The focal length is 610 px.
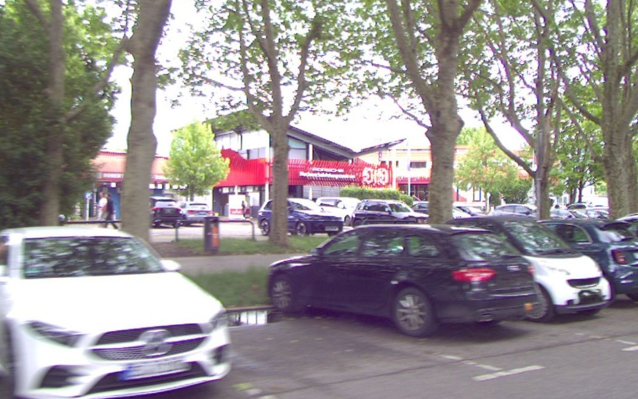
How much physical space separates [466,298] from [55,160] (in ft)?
38.7

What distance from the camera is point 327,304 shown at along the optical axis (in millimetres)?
9365

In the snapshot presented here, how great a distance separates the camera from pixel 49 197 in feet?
51.3

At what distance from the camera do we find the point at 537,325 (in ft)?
28.1

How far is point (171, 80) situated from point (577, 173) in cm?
4870

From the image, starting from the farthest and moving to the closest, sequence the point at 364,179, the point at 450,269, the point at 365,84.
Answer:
the point at 364,179
the point at 365,84
the point at 450,269

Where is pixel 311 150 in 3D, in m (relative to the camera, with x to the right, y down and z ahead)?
(-0.73, -4.01, 51.83)

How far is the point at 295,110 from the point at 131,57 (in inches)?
557

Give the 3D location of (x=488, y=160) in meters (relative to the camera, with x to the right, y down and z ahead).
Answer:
(16.02, -3.61, 59.51)

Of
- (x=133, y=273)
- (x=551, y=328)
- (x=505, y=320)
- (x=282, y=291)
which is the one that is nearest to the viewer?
(x=133, y=273)

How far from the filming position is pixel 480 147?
60.1 metres

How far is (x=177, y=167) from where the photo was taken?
1554 inches

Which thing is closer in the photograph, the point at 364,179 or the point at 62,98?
the point at 62,98

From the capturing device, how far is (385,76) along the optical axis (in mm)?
31221

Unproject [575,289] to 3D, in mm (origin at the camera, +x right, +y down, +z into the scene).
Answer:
(3792, 1280, 9356)

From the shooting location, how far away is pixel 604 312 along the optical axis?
31.7 ft

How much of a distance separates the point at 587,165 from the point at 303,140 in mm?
34880

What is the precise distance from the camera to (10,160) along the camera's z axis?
14726 millimetres

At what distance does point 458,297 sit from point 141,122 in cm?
585

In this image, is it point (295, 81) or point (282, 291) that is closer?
point (282, 291)

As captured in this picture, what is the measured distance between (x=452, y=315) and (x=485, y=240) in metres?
1.47

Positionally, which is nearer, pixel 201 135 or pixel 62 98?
pixel 62 98

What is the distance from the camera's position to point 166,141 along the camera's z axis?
40039mm
